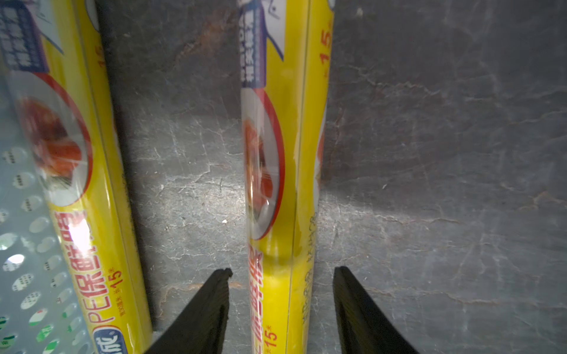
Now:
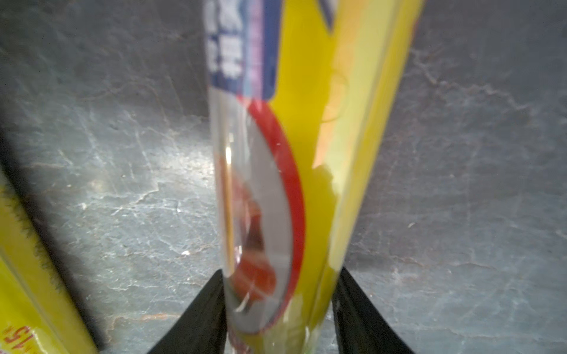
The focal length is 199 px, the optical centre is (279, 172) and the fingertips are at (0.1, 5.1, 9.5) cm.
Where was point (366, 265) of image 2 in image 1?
[358, 226]
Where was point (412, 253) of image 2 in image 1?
[391, 211]
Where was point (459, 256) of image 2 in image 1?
[430, 212]
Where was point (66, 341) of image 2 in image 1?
[137, 302]
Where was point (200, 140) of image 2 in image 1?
[237, 134]
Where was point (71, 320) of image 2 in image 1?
[140, 286]
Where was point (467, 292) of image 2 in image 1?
[448, 249]
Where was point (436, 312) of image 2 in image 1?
[428, 273]
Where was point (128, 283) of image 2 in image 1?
[181, 252]
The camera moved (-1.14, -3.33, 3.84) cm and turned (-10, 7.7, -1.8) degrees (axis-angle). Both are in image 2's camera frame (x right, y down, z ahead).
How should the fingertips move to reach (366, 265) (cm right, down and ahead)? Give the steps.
In image 1: (358, 226)
Lens distortion: small
Without the rotation = (358, 226) rotated by (10, -7.7, 1.8) degrees = (325, 190)
Parallax in y = 190 − 265 = -75 px
Pixels from centre = 190 − 172 = 18 px
Depth = (focal length × move down − pixels from centre × move ahead) ÷ parallax = (199 × (-3.33) − 18 × 3.84) ÷ (-75) = (-662.67 − 69.12) ÷ (-75) = -731.79 ÷ (-75) = 9.8 cm
Right of the camera ≈ 4.3 cm
Down from the camera ≈ 4.3 cm
From the fingertips = (right, down, depth) − fingertips = (4.3, 4.3, 9.8) − (0.1, 5.1, 9.5) = (4.2, -0.8, 0.3) cm
Is that point where the fingertips would close? maybe
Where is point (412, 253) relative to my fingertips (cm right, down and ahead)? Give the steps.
In image 1: (391, 211)
Lens distortion: small
Without the rotation = (391, 211) rotated by (10, -7.7, 1.8) degrees = (356, 177)
Parallax in y = 177 − 253 = -76 px
Pixels from centre = 177 − 172 = 5 px
Depth = (focal length × move down − pixels from centre × move ahead) ÷ parallax = (199 × (-3.33) − 5 × 3.84) ÷ (-76) = (-662.67 − 19.2) ÷ (-76) = -681.87 ÷ (-76) = 9.0 cm
Right of the camera ≈ 6.0 cm
Down from the camera ≈ 3.4 cm
From the fingertips = (right, down, depth) − fingertips = (6.0, 3.4, 9.0) − (0.1, 5.1, 9.5) = (5.9, -1.7, -0.5) cm
Is that point where the fingertips would close? no
